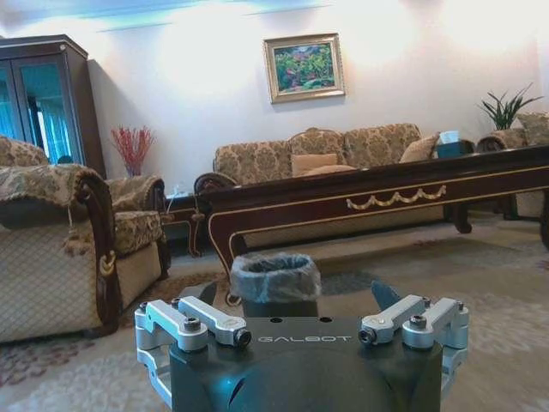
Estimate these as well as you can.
[INFO] sensor-to-spot at pixel 172,134 distance: 3.53 m
[INFO] distant one of the spot at pixel 466,143, the spot at pixel 89,354: the spot at pixel 466,143
[INFO] measured distance the spot at pixel 299,47 to the spot at pixel 89,354: 3.37 m
[INFO] sensor-to-spot at pixel 213,30 distance: 3.51 m
[INFO] the spot at pixel 104,51 z distance from camera: 3.45 m
[INFO] d(the spot at pixel 466,143, the spot at pixel 377,226): 0.93 m
[INFO] farther object (the spot at pixel 299,47 | the spot at pixel 377,226): the spot at pixel 299,47
